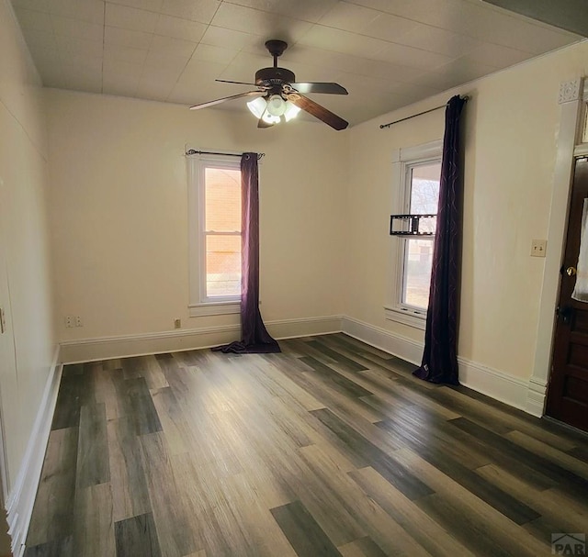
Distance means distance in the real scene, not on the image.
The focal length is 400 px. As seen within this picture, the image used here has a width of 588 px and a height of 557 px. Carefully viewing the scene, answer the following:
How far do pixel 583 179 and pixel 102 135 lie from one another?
412 cm

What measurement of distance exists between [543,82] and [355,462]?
297 cm

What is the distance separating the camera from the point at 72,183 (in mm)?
3891

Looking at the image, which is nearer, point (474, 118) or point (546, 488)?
point (546, 488)

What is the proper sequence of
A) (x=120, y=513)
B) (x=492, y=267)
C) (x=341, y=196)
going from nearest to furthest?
1. (x=120, y=513)
2. (x=492, y=267)
3. (x=341, y=196)

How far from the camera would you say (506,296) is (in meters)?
3.27

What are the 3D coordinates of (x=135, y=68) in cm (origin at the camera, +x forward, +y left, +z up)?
(322, 127, 169)

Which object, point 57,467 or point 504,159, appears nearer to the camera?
point 57,467

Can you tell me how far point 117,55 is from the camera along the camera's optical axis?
2971mm

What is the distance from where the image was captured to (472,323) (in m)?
3.56

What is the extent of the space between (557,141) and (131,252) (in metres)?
3.88

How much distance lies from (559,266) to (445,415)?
1.37 meters

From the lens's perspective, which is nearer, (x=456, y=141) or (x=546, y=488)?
(x=546, y=488)

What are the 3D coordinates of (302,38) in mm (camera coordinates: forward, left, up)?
(2650, -58, 1592)

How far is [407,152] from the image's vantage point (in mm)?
4203

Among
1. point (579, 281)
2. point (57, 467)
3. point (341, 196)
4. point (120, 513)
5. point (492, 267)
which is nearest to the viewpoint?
point (120, 513)

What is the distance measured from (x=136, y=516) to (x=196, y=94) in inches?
138

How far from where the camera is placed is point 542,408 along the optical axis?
3.00m

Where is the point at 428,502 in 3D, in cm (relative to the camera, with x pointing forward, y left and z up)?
(208, -70, -116)

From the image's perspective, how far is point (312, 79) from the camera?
3.41m

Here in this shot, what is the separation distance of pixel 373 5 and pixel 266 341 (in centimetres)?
344

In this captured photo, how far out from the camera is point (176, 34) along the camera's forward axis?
2619 mm

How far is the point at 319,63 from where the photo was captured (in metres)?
3.08
